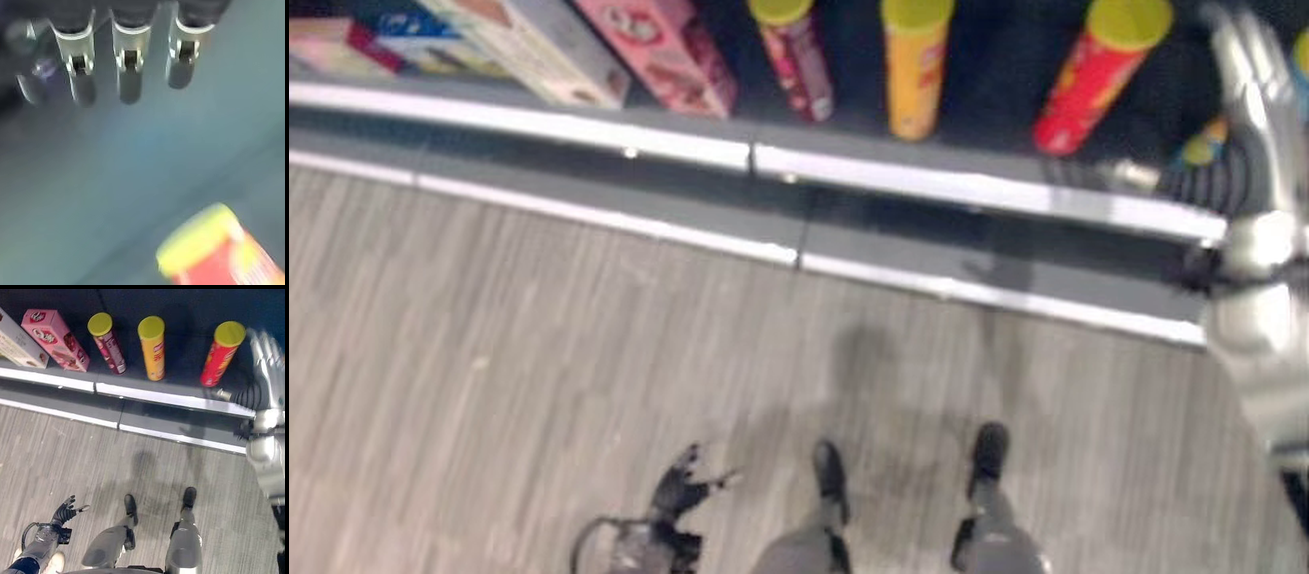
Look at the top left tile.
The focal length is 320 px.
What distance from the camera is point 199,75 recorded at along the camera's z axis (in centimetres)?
41.6

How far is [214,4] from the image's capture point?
0.258ft

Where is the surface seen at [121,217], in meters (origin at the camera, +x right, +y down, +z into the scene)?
(-0.029, 0.102, 0.440)

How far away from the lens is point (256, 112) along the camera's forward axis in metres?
0.403

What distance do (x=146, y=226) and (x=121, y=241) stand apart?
0.134 feet

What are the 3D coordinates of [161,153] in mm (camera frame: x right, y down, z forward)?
(24, 15, 427)

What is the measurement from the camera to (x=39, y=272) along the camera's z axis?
18.46 inches

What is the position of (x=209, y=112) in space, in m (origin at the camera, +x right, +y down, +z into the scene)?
(0.081, -0.037, 0.414)

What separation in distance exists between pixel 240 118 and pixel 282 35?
0.346 ft

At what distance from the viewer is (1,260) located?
0.483 meters

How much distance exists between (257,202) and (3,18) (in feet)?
1.292

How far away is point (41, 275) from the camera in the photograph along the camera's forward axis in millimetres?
469

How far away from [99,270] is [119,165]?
0.151 meters

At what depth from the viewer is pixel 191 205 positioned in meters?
0.421

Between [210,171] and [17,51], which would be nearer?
[17,51]

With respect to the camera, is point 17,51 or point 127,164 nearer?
point 17,51

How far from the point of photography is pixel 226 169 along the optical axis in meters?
0.411

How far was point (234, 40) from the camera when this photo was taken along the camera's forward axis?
40.8cm

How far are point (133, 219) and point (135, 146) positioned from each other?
9.8 centimetres

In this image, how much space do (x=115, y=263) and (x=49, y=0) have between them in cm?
42.9
